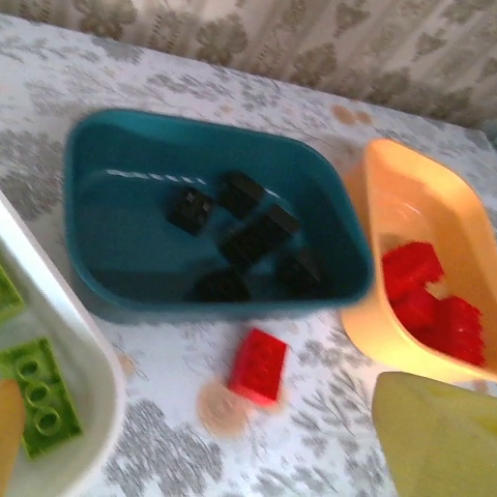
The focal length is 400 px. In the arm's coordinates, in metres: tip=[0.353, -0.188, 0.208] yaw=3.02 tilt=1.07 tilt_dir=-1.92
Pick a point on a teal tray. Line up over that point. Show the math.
Teal tray: at (103, 176)
Going straight down, the gripper lands at: (95, 454)
Error right in the picture ~ -0.010 m
Error up in the picture ~ 0.216 m
Picture right, in the arm's axes = (cos(yaw), sin(yaw)) = (cos(3.02), sin(3.02)) = (-0.993, 0.121)
Picture up, in the arm's axes = (-sin(yaw), cos(yaw)) = (-0.121, -0.993)
Move = error right * picture right + error up * picture up = -0.010 * (-0.993, 0.121) + 0.216 * (-0.121, -0.993) = (-0.016, -0.216) m
New position = tip + move = (0.353, -0.188) + (-0.016, -0.216) = (0.337, -0.404) m
Length of the move = sqrt((-0.016)**2 + (-0.216)**2) = 0.217 m
Lined up to begin with (within 0.02 m)? 0.217 >= 0.02, so no
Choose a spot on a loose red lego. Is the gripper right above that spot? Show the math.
Loose red lego: at (258, 364)
Going straight down, the gripper lands at: (95, 454)
Error right in the picture ~ 0.119 m
Error up in the picture ~ 0.068 m
Picture right, in the arm's axes = (cos(yaw), sin(yaw)) = (cos(3.02), sin(3.02)) = (-0.993, 0.121)
Picture up, in the arm's axes = (-sin(yaw), cos(yaw)) = (-0.121, -0.993)
Move = error right * picture right + error up * picture up = 0.119 * (-0.993, 0.121) + 0.068 * (-0.121, -0.993) = (-0.126, -0.053) m
New position = tip + move = (0.353, -0.188) + (-0.126, -0.053) = (0.227, -0.241) m
Length of the move = sqrt((-0.126)**2 + (-0.053)**2) = 0.137 m
Lined up (within 0.02 m)? 0.137 >= 0.02, so no
